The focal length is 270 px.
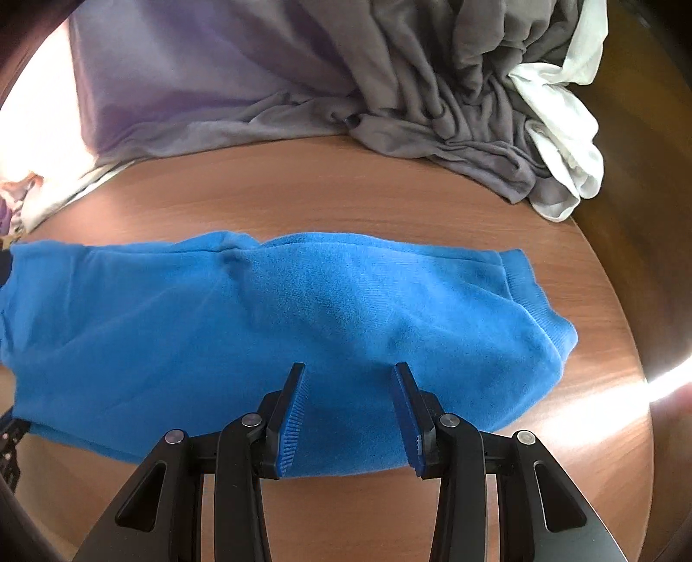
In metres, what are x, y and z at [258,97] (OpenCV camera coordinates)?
(-0.129, -0.284, 0.281)

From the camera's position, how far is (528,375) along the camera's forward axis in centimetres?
10.7

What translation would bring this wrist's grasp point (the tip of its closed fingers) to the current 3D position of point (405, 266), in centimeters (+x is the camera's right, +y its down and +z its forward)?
(2.8, -5.2, 0.6)

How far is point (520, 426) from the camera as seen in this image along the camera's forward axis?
0.373 feet

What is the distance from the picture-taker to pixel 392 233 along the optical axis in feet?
0.64

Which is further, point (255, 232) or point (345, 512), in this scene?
point (255, 232)

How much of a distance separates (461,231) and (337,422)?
0.17 meters

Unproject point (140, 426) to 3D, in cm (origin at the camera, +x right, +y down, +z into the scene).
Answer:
(-11.6, 7.2, 9.9)

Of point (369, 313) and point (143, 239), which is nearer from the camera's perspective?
point (369, 313)

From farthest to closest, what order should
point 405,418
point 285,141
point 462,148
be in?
point 285,141 > point 462,148 > point 405,418

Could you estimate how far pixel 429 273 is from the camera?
0.14 metres

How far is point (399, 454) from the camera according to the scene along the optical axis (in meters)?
0.10

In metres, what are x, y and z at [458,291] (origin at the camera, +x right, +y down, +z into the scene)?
(0.060, -0.003, 0.137)

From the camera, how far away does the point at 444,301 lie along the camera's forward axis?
0.13 m

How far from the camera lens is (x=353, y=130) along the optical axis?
0.27 meters

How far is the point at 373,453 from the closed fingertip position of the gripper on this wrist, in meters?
0.04

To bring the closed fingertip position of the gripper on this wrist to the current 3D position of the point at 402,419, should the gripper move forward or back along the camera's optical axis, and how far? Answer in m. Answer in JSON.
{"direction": "back", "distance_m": 0.041}

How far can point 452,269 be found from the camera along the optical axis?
14.4cm

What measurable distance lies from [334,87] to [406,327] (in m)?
0.31

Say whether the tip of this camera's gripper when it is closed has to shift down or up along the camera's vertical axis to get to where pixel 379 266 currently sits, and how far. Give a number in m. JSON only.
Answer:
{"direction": "up", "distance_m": 0.051}

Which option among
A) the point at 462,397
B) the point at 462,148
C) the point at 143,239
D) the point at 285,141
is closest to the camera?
the point at 462,397

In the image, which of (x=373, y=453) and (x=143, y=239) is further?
(x=143, y=239)

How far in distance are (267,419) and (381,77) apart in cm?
29.3

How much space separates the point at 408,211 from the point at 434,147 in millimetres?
111

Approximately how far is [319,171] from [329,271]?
17.3 cm

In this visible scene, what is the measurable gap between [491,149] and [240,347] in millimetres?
291

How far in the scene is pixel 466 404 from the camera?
0.11 m
